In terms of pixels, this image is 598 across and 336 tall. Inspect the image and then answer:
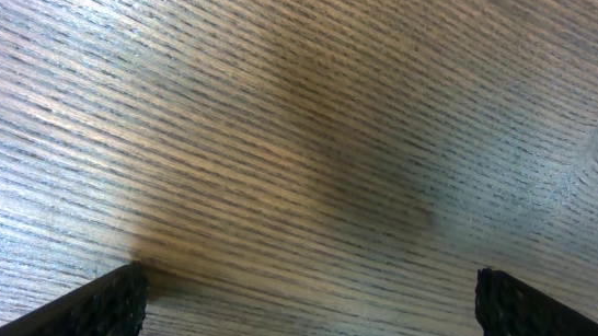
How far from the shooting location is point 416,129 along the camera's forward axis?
0.10 m

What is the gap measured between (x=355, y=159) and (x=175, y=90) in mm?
49

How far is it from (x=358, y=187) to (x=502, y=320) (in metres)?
0.05

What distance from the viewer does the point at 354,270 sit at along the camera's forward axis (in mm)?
109

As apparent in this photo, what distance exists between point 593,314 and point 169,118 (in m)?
0.16

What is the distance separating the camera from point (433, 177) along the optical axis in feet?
0.33

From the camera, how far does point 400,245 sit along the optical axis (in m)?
0.11

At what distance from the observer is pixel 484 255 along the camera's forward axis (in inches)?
4.44

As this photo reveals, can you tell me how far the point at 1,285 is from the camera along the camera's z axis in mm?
99

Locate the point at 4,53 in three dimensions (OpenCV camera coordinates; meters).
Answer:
(-0.065, -0.025, 0.081)

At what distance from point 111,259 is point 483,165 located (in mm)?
109

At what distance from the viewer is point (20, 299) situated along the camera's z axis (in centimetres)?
10.1

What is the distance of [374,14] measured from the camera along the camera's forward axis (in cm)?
8.5

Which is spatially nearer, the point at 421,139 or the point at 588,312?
the point at 421,139

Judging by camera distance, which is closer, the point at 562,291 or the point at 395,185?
the point at 395,185

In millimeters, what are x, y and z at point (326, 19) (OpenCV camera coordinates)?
(7, -36, 84)

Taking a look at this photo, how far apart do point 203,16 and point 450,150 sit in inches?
2.90

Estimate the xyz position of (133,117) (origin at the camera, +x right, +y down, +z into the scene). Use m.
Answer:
(-0.040, -0.012, 0.088)

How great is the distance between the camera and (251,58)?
3.38 inches

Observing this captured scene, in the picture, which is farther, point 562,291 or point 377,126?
point 562,291
